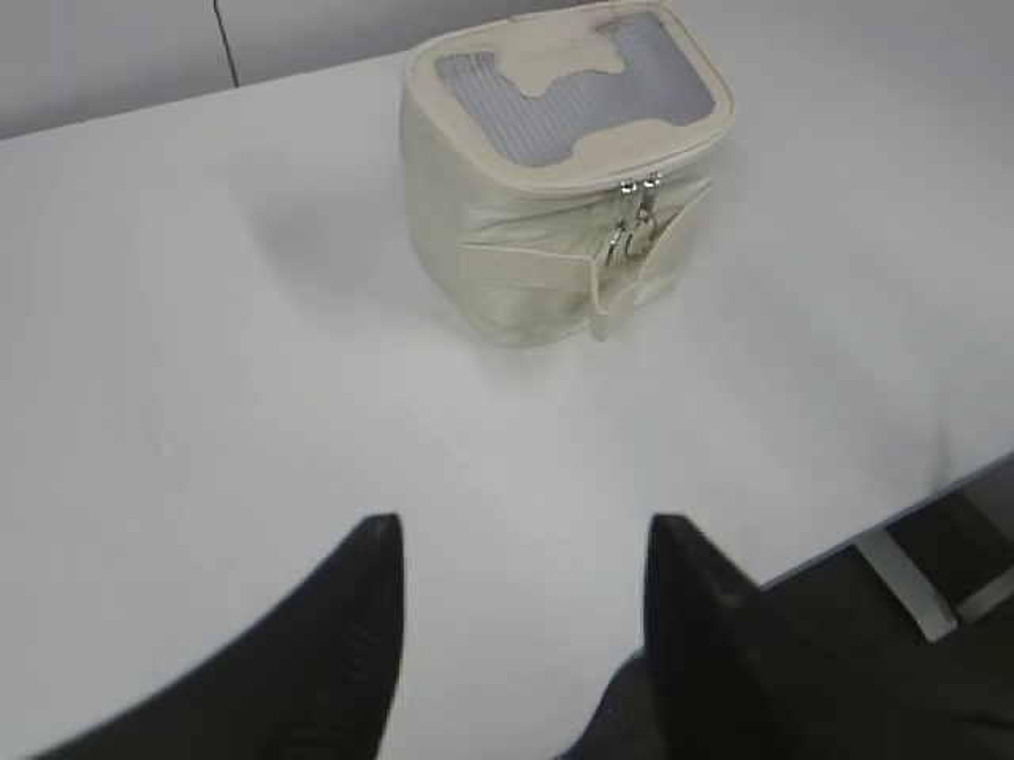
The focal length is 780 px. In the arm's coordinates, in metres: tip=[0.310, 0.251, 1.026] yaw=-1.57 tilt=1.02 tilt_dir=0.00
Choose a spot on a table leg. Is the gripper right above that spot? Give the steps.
Table leg: at (903, 578)
Going straight down, the gripper lands: below the image
Offset right in the image ≈ 0.204 m
Offset up in the image ≈ 0.113 m
Image right, in the arm's axes = (cos(yaw), sin(yaw)) = (cos(-1.57), sin(-1.57)) = (0.001, -1.000)
Image up, in the arm's axes = (-sin(yaw), cos(yaw)) = (1.000, 0.001)
Move = offset right × image right + offset up × image up = 0.204 × (0.001, -1.000) + 0.113 × (1.000, 0.001) = (0.113, -0.204) m
Target = tip + move = (0.310, 0.251) + (0.113, -0.204) = (0.423, 0.047) m
Distance to move = √(0.113² + (-0.204)²) = 0.233 m
Lined up (within 0.02 m)? 0.233 ≥ 0.02, so no
